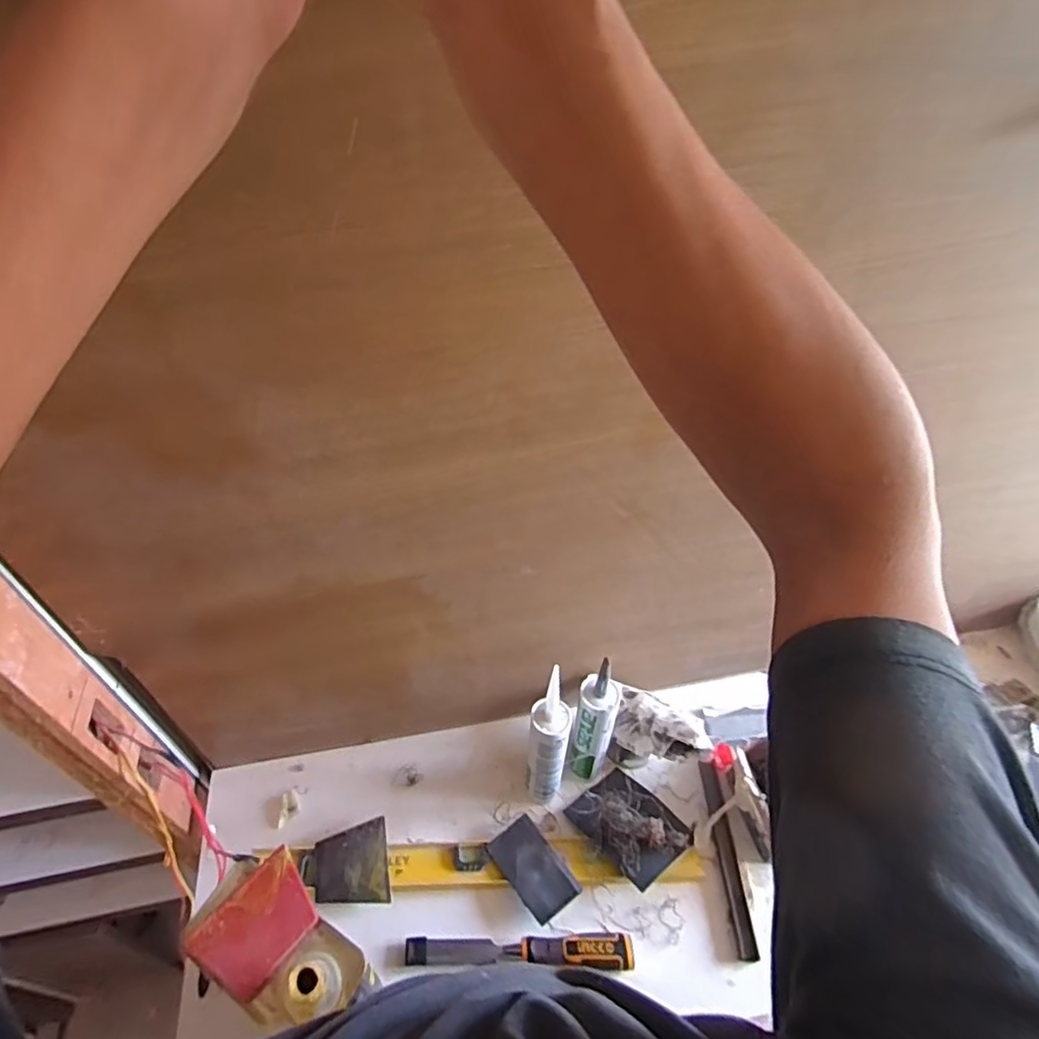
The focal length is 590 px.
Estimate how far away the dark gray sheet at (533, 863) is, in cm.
76.5
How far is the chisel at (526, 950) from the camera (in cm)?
70.6
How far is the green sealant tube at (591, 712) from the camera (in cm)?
78.1
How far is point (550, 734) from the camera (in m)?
0.726
